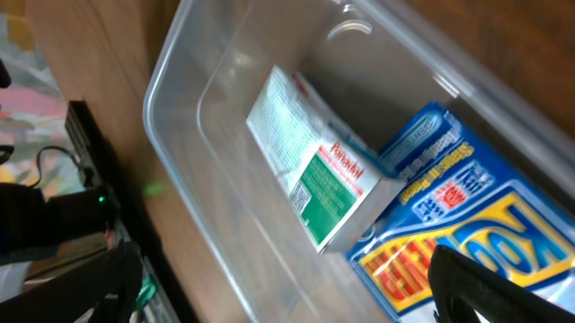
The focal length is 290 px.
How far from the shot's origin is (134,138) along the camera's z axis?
39.3 cm

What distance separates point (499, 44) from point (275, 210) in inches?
7.40

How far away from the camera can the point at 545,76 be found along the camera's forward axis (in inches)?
5.30

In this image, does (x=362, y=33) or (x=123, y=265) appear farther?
(x=362, y=33)

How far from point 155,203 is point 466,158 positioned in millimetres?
360

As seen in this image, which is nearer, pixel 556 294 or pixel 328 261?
pixel 556 294

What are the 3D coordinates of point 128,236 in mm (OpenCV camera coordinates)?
(-207, 101, 384)

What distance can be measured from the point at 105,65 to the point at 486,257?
48.7 cm

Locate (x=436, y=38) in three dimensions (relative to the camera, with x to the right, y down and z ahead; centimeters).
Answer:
(8.3, -6.7, 15.9)

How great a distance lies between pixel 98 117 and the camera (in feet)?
1.507

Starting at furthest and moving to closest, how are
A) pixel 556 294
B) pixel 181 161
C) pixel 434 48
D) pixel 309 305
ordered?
pixel 181 161 > pixel 309 305 > pixel 434 48 > pixel 556 294

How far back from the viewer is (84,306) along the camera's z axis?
0.210ft

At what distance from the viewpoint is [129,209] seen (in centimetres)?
40.7

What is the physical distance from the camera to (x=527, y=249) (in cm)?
11.8

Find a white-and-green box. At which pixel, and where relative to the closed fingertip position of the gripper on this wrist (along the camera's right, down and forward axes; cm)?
(314,170), offset (1.5, -2.9, 5.4)

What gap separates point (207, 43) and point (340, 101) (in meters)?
0.150

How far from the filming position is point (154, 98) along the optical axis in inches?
6.65

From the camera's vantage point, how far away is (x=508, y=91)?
14.3 cm

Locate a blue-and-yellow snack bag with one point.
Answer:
(449,225)
